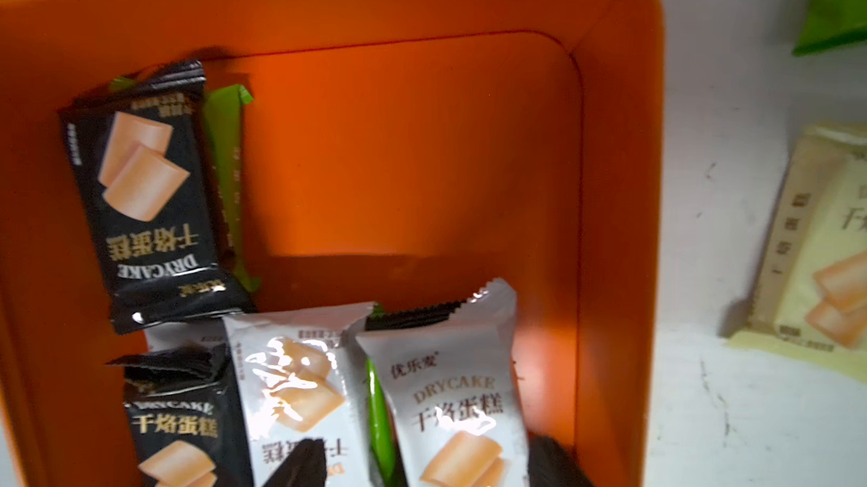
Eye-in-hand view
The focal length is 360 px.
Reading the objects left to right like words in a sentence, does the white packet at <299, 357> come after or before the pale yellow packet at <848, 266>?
Before.
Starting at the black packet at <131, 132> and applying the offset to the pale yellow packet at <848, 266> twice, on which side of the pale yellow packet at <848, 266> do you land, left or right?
Right.
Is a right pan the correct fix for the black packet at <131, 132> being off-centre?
No.
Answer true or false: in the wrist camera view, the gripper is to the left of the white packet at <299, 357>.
False.
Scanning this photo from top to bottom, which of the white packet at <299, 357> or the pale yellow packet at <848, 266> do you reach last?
The white packet.
